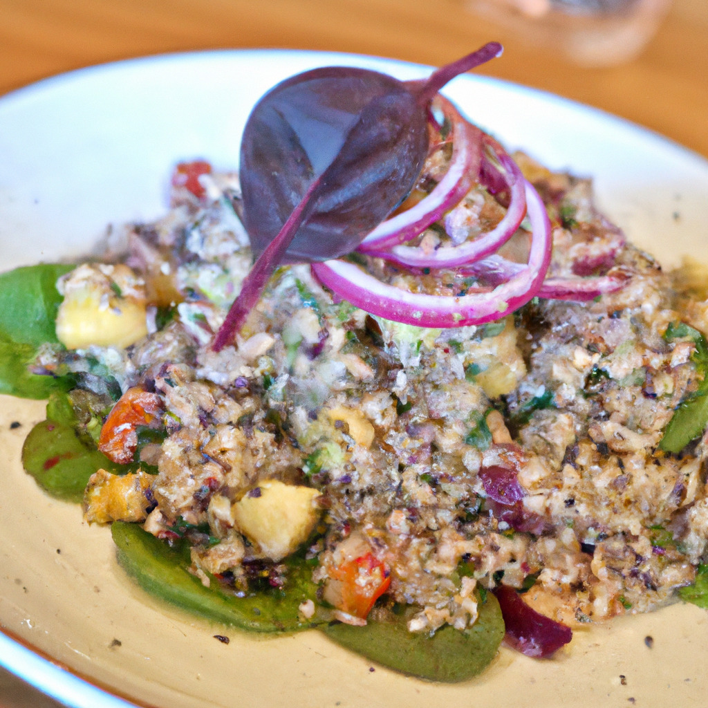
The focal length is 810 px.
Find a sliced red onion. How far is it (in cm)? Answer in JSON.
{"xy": [446, 303], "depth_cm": 16.6}
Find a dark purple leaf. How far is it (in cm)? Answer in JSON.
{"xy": [329, 166], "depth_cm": 15.2}
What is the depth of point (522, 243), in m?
0.178
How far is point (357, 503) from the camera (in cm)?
16.8
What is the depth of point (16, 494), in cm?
16.7
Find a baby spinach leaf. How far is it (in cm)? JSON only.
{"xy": [214, 597], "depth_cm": 15.5}
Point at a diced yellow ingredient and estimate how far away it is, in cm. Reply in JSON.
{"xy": [101, 307], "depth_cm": 18.1}
